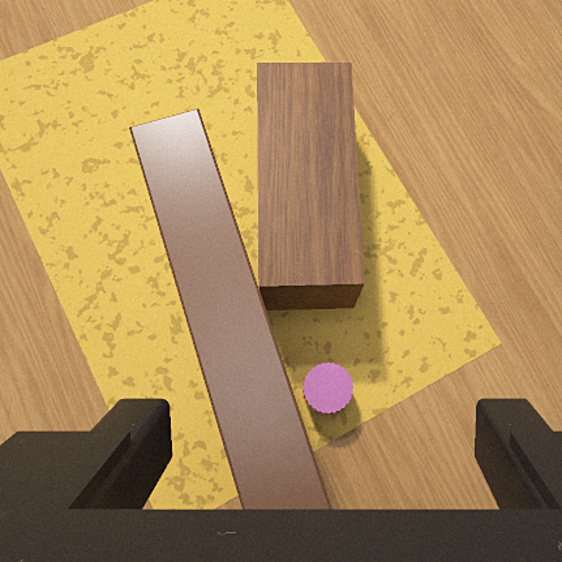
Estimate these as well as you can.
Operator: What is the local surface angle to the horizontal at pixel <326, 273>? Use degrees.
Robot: About 0 deg
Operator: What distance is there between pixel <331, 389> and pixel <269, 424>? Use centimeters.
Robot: About 15 centimetres
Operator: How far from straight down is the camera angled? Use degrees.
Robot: About 15 deg
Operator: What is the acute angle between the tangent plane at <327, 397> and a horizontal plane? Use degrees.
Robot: About 0 deg
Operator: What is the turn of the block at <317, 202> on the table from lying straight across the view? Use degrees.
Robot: About 89 deg
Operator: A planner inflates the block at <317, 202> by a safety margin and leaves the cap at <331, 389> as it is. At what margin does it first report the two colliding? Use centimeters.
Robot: About 3 centimetres
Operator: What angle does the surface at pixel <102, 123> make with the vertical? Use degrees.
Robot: About 90 deg
